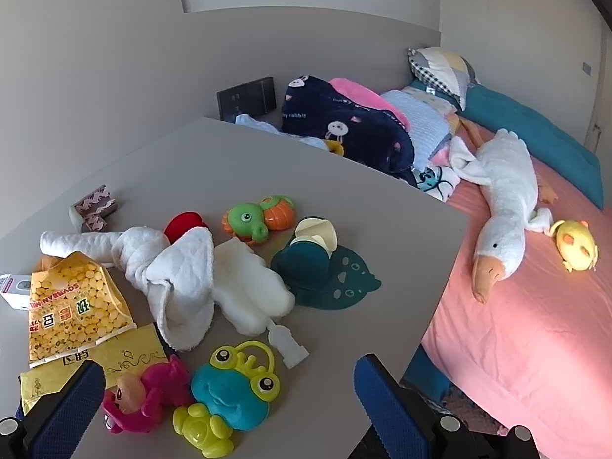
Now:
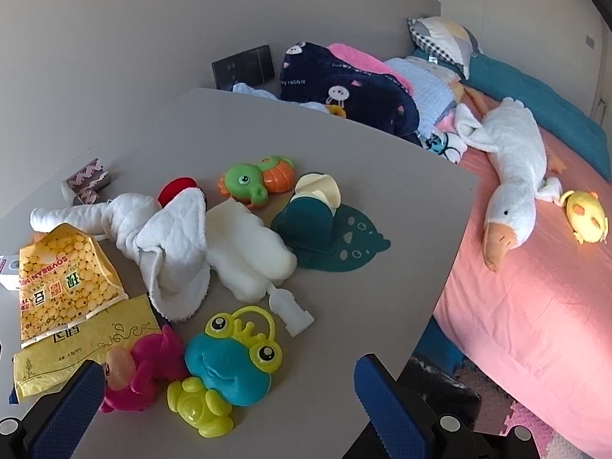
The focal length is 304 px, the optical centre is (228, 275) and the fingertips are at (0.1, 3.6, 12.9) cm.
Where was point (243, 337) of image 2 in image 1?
[246, 369]
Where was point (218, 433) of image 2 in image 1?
[219, 454]
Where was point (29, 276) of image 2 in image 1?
[40, 299]
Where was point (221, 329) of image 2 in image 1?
[225, 361]
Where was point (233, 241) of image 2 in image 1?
[237, 279]
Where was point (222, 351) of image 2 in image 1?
[226, 381]
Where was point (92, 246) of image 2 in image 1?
[102, 275]
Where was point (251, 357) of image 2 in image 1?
[252, 387]
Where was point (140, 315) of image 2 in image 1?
[148, 345]
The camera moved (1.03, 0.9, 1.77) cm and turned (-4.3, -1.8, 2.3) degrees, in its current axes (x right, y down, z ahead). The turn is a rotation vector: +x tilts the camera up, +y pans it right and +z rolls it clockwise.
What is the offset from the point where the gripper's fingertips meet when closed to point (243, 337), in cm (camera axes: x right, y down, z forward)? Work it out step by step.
Same point in image 1: (246, 369)
Lens distortion: small
With the camera's turn undone = (246, 369) rotated by (4.3, 1.8, -2.3) degrees = (258, 344)
Shift in x = 258 - 243 = 15 px
Pixels from centre = 258 - 228 = 30 px
Depth = (focal length * move right - pixels from centre * move ahead) / shift = (304 * 1.03 - 30 * 1.77) / 15 = (313.12 - 53.1) / 15 = 260.02 / 15 = 17.3 cm
Right of the camera = (x - centre x) * depth / focal length = (243 - 228) * 17.3 / 304 = 0.9 cm
Down from the camera = (y - centre y) * depth / focal length = (337 - 275) * 17.3 / 304 = 3.5 cm
From the fingertips = (right, down, depth) - fingertips = (0.9, 3.5, 17.3) - (0.1, 3.6, 12.9) = (0.8, -0.1, 4.4) cm
If I closed now, would that point be between the fingertips? no
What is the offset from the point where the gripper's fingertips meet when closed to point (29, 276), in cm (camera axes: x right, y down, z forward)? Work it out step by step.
Same point in image 1: (40, 299)
Lens distortion: too large to triangulate
Depth: about 20.3 cm
Right of the camera: about -15.7 cm
Down from the camera: about 0.1 cm
From the fingertips = (right, down, depth) - fingertips = (-15.7, 0.1, 20.3) - (0.1, 3.6, 12.9) = (-15.8, -3.5, 7.4) cm
If I closed now, would that point be between the fingertips? no
